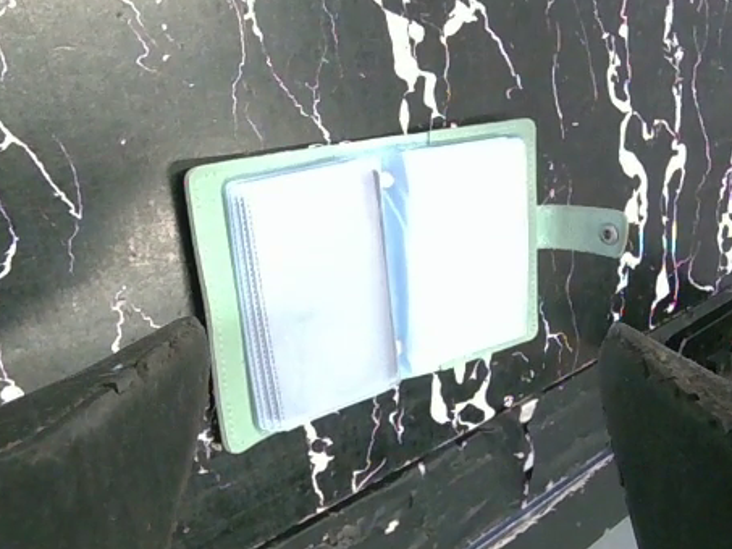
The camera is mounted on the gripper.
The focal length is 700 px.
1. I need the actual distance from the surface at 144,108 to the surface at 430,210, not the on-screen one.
approximately 115 millimetres
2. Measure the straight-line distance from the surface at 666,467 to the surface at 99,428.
approximately 85 millimetres
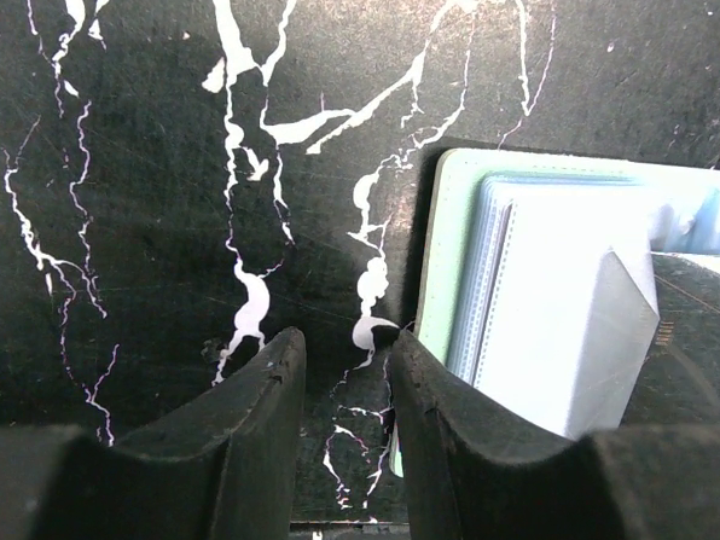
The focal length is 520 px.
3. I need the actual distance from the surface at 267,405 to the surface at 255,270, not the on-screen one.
approximately 56 millimetres
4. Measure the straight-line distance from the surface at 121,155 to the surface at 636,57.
approximately 133 millimetres
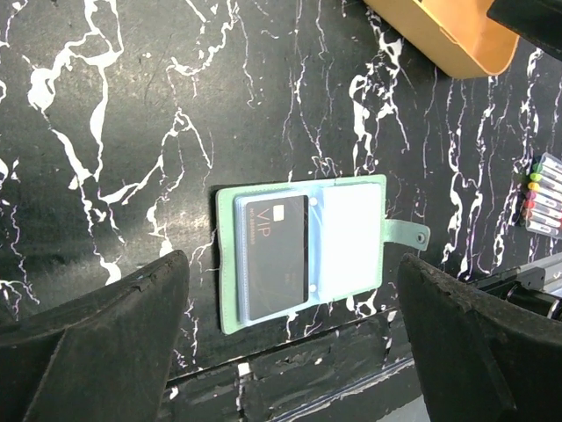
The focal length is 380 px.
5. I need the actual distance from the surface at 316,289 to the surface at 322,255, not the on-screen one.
approximately 28 millimetres
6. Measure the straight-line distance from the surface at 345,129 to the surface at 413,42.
approximately 96 millimetres
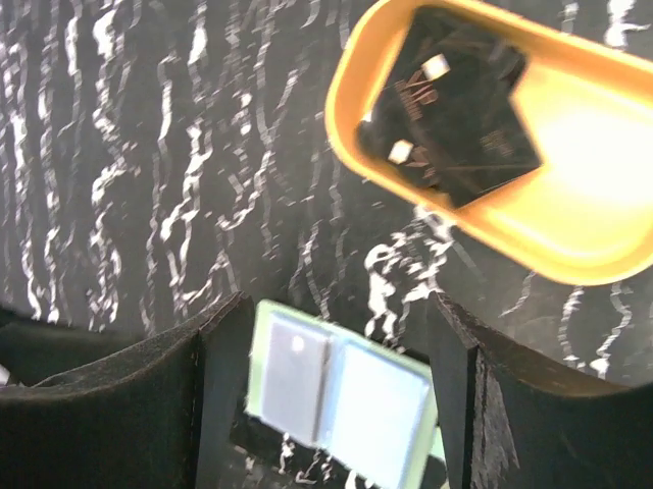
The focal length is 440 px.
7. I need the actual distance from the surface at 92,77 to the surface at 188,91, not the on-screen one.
approximately 136 millimetres
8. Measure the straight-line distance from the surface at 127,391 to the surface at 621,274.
approximately 211 millimetres
